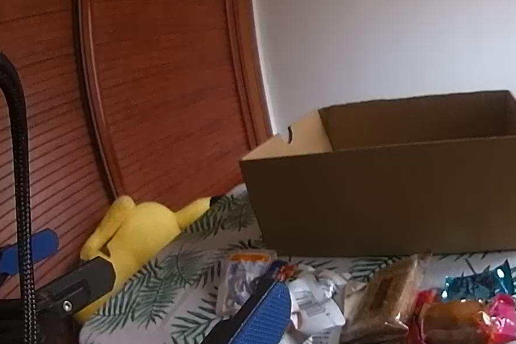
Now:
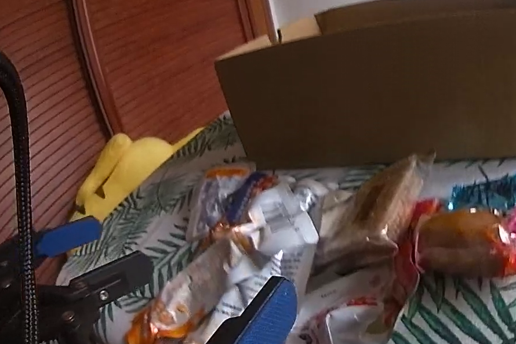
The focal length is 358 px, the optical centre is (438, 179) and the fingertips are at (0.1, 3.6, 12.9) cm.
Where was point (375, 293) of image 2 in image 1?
out of view
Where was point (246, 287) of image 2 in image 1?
out of view
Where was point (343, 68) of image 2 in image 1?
[354, 181]
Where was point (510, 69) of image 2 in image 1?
[491, 185]
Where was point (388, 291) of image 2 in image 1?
out of view
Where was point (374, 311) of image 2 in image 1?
out of view
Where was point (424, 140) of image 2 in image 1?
[421, 239]
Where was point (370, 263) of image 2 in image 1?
[385, 340]
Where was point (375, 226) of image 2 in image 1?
[389, 313]
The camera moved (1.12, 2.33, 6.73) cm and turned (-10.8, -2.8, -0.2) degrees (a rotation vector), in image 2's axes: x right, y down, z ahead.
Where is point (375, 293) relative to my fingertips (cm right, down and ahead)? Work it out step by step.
Same point in image 1: out of view, so can't triangulate
Depth: about 17.7 cm
Right of the camera: about -3.3 cm
Down from the camera: about 5.9 cm
From the fingertips = (right, down, depth) - fingertips = (-3.3, 5.9, 17.7) - (0.1, 3.6, 12.9) = (-3.4, 2.3, 4.8) cm
Between the fingers? no
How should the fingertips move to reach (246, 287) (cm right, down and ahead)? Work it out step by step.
Same point in image 1: out of view, so can't triangulate
Depth: about 18.0 cm
Right of the camera: about -11.2 cm
Down from the camera: about 6.3 cm
From the fingertips = (right, down, depth) - fingertips = (-11.2, 6.3, 18.0) - (0.1, 3.6, 12.9) = (-11.3, 2.7, 5.1) cm
Between the fingers? no
